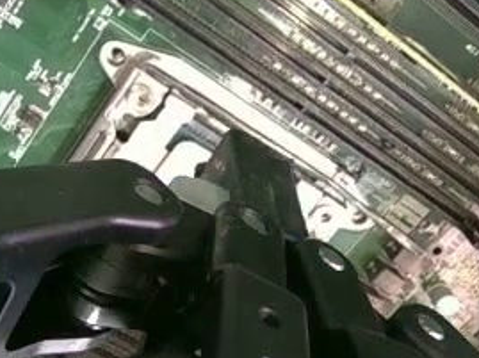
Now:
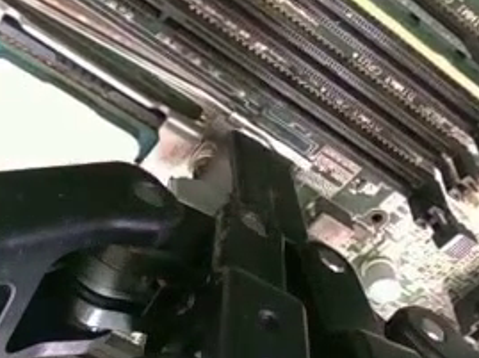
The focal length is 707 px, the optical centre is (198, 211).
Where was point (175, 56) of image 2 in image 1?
[303, 137]
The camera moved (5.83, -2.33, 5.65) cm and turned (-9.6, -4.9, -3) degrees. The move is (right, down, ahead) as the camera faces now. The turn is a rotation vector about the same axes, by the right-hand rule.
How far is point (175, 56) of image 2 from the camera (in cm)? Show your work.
Match in image 1: (303, 137)
Lens distortion: small
With the camera's turn undone = (303, 137) rotated by (9.6, 4.9, 3) degrees = (377, 19)
Shift in x = 377 − 175 = 202 px
Pixels from centre = 377 − 198 = 179 px
Depth = (focal length × move right − pixels from centre × move ahead) ÷ shift = (707 × 5.83 − 179 × 5.65) ÷ 202 = (4121.81 − 1011.35) ÷ 202 = 3110.46 ÷ 202 = 15.4 cm
